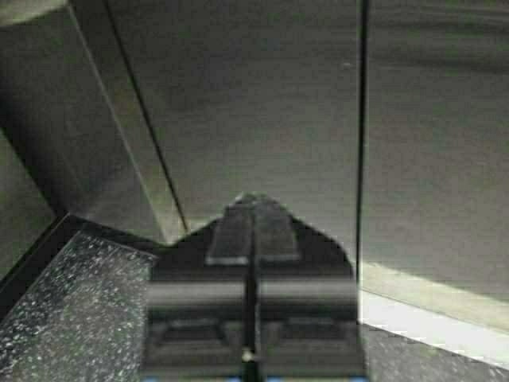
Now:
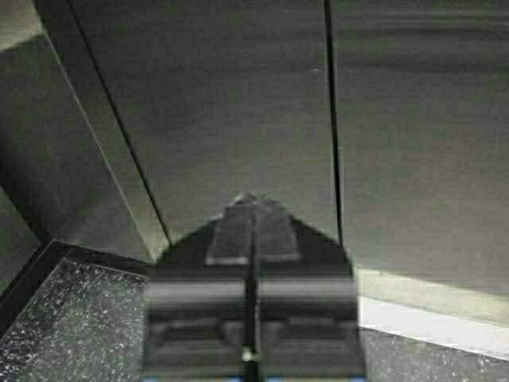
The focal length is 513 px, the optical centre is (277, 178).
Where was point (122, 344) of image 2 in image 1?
[130, 324]
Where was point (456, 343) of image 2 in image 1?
[468, 351]
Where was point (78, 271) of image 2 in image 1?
[91, 246]
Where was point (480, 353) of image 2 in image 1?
[492, 363]
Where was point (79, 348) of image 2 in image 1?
[87, 324]
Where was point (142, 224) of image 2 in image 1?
[157, 204]
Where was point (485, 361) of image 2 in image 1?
[496, 372]
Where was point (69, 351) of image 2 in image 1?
[78, 326]
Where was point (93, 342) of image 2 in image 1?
[102, 319]
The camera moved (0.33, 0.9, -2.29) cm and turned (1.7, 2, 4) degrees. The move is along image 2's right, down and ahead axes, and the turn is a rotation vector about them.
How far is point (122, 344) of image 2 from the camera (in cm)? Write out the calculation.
Same point in image 1: (130, 324)
Lens distortion: small
With the camera's turn undone = (130, 324) rotated by (-1.7, -2, -4) degrees = (120, 353)
Disparity in y = 353 − 344 = 9 px, too small to triangulate
Depth by eye ≈ 111.1 cm
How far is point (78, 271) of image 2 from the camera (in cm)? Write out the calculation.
Same point in image 1: (91, 246)
Lens distortion: small
With the camera's turn undone = (91, 246) rotated by (-1.7, -2, -4) degrees = (75, 276)
Disparity in y = 276 − 271 = 5 px, too small to triangulate
Depth by eye ≈ 126.5 cm
